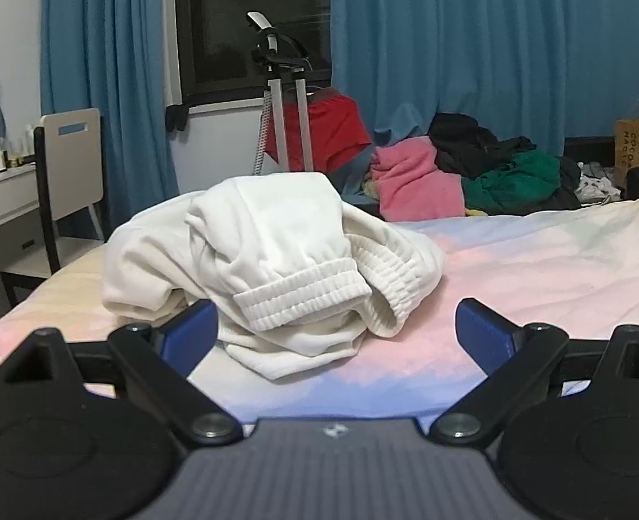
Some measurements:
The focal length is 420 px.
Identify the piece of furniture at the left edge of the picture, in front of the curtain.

A chair

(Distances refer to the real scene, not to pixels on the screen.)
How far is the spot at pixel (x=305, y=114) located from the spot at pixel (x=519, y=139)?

0.79 m

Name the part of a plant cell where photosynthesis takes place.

The chloroplast

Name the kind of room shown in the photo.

A bedroom

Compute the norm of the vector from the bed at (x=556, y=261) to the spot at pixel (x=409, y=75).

1.31 m

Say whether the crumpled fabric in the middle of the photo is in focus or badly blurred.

In focus

